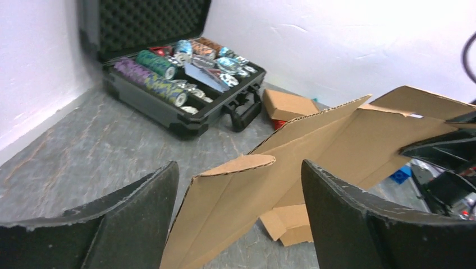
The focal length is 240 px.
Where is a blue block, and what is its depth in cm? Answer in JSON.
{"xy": [399, 177], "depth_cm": 54.9}
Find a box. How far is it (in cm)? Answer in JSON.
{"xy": [351, 137], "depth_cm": 24.5}
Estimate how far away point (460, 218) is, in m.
0.520
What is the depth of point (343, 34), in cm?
64.6
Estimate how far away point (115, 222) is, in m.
0.073
